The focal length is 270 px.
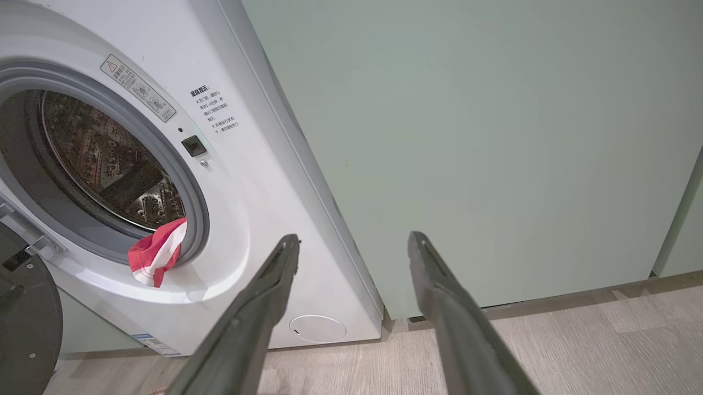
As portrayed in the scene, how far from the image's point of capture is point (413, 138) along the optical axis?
280mm

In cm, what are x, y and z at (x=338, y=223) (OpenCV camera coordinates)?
(-1.8, 3.8, 37.9)

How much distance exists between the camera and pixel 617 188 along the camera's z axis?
0.987 feet

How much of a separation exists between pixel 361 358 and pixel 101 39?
0.61m

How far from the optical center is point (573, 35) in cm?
21.9

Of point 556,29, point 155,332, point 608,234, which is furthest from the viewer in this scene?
point 155,332

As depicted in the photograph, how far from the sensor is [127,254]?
1.476 ft

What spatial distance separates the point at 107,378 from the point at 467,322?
1.08m

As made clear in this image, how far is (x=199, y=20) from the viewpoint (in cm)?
22.5

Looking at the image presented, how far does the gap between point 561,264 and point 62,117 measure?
0.81 metres

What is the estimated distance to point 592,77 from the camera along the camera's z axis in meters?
0.24

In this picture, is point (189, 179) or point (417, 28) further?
point (189, 179)

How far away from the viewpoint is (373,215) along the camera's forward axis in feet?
1.12

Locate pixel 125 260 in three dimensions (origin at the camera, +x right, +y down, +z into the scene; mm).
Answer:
(-392, 111, 453)

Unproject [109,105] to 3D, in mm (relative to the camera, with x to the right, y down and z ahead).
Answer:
(-273, -103, 291)

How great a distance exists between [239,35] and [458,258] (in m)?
0.37

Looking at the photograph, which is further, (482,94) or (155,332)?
(155,332)

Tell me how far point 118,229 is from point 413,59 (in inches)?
22.94

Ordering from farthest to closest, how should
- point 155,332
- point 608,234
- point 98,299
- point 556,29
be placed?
1. point 155,332
2. point 98,299
3. point 608,234
4. point 556,29

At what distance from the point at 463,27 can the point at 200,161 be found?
0.32 metres

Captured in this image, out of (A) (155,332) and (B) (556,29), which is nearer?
(B) (556,29)

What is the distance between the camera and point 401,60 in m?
0.24

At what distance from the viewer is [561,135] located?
0.27 meters
